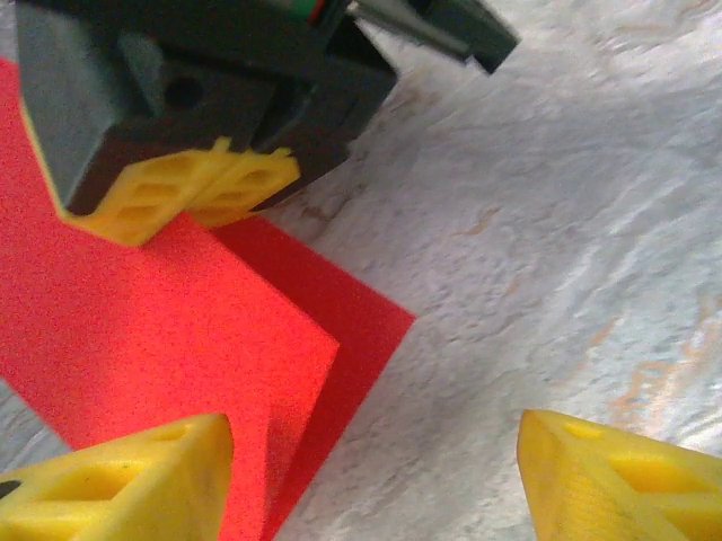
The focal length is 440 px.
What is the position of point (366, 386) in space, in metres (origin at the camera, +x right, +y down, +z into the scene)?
(0.000, 0.034, 0.133)

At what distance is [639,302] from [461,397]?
5.7cm

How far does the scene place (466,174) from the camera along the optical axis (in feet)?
0.459

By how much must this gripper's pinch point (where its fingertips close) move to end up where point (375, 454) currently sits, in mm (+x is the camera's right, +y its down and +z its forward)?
(1, 20, 38)

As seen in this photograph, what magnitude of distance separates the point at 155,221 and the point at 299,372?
0.053m

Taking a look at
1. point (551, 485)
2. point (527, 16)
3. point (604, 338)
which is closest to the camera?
point (551, 485)

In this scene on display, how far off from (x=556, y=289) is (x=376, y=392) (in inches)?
2.43

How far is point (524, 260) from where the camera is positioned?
5.20 inches

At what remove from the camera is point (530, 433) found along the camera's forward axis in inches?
3.45

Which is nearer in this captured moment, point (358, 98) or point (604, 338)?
point (358, 98)

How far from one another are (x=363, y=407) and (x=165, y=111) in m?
0.098

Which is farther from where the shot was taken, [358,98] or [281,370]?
[281,370]

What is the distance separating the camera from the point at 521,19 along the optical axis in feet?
0.475

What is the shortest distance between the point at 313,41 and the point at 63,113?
49mm

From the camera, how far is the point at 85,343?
13.3 centimetres

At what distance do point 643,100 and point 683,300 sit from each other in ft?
0.201

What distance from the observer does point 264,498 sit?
10.6 centimetres

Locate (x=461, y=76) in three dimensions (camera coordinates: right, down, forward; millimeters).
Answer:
(32, -65, 146)

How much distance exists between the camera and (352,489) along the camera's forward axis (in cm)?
13.1

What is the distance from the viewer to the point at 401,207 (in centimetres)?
14.2

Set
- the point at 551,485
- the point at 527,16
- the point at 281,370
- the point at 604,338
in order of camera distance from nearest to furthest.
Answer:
the point at 551,485 → the point at 281,370 → the point at 604,338 → the point at 527,16

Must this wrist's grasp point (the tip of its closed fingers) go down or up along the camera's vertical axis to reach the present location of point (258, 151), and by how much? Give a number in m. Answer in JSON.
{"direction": "up", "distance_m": 0.059}

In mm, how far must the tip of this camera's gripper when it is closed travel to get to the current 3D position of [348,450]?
45

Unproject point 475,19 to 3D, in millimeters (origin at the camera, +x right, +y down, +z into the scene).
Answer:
(21, -49, 86)

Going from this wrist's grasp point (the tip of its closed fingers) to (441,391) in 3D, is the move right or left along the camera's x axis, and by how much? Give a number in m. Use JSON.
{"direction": "right", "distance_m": 0.021}

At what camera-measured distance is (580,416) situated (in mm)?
123

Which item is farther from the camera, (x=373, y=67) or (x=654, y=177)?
(x=654, y=177)
